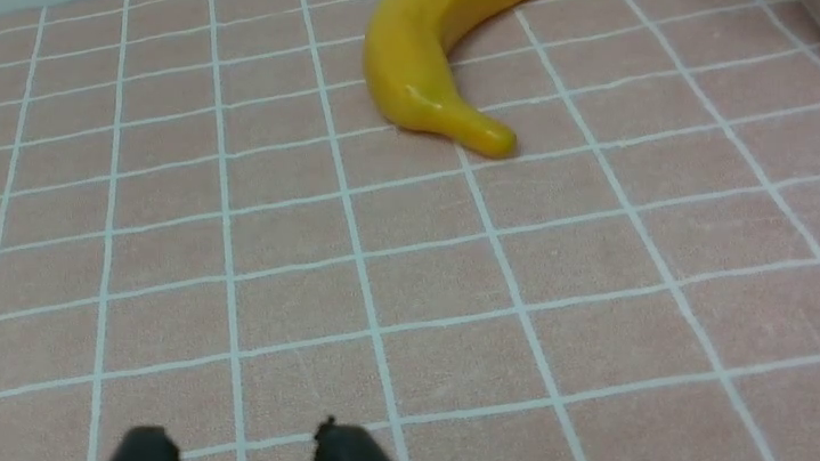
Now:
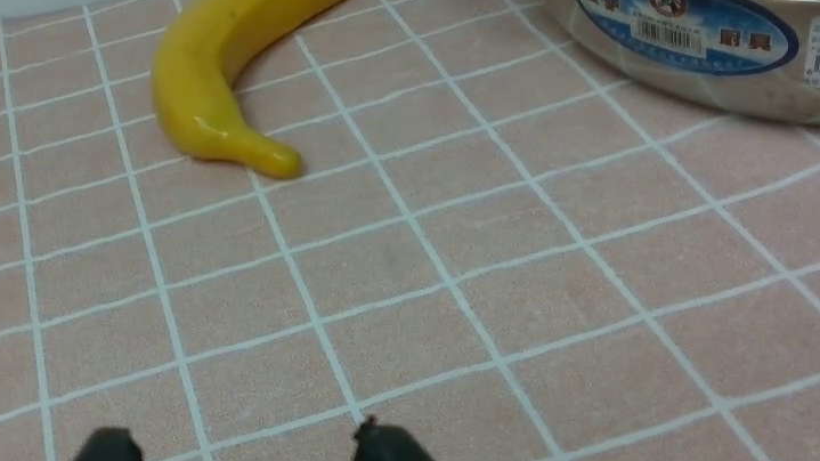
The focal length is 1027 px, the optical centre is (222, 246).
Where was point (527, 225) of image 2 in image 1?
[762, 233]
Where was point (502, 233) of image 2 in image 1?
[732, 239]
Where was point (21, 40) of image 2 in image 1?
out of view
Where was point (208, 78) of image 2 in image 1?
[425, 46]
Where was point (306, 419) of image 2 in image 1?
[504, 406]
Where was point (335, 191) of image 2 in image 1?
[549, 176]
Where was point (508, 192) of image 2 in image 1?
[742, 196]
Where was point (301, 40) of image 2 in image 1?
[522, 16]
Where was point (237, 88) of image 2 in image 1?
[453, 60]
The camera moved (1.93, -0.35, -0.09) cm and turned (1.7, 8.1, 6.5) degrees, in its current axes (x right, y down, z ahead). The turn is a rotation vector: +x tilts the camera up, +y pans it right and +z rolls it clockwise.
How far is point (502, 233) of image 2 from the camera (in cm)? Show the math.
Match in image 1: (732, 239)
Lens distortion: small
With the camera's turn undone = (732, 239) rotated by (-1.7, -8.1, -6.5) degrees = (560, 223)
Disparity in x = 560 − 502 = 58 px
Pixels from centre = 560 − 222 = 338 px
Depth = (focal length × move right − pixels from centre × move ahead) / disparity = (1027 × 1.93 − 338 × (-0.09)) / 58 = (1982.11 − (-30.42)) / 58 = 2012.53 / 58 = 34.7 cm
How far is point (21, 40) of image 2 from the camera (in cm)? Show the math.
Match in image 1: out of view, so can't triangulate
Estimated depth ≈ 52.9 cm
